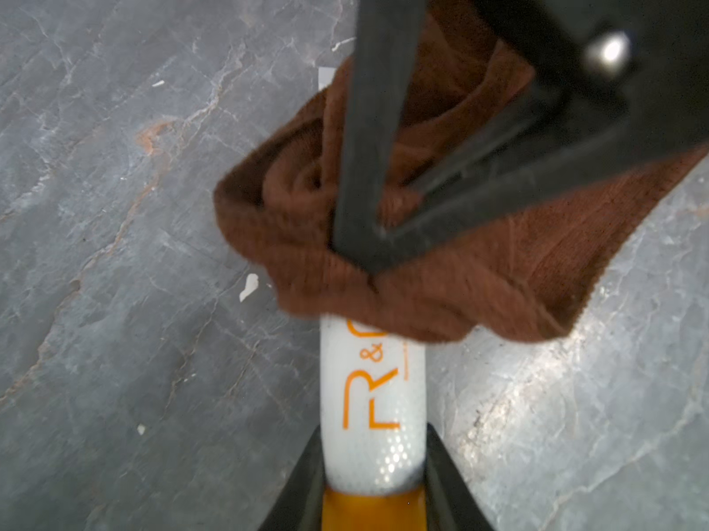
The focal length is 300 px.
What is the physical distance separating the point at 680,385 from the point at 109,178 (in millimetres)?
250

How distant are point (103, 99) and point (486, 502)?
0.763 ft

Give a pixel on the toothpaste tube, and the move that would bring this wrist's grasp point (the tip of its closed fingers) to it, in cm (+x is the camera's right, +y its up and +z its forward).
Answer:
(373,405), offset (-0.1, 1.8, -2.1)

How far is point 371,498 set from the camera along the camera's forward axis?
0.07m

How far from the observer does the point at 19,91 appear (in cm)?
15.6

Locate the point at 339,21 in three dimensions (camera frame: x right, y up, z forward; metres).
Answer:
(-0.007, 0.112, 0.148)

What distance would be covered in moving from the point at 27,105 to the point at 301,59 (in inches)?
5.25

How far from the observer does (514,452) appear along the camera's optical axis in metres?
0.11

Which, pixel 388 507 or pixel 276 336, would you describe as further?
pixel 276 336

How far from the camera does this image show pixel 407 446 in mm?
72

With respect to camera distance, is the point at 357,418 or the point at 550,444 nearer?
the point at 357,418

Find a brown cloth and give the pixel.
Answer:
[480,285]

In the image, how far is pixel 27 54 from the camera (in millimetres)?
160

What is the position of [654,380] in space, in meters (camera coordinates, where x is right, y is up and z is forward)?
(0.114, -0.041, 0.106)

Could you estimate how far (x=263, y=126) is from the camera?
5.53 inches

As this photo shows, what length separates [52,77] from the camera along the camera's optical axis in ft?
0.51

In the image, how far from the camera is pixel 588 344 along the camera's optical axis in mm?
110

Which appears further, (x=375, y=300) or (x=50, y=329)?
(x=50, y=329)

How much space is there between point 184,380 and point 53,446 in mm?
55
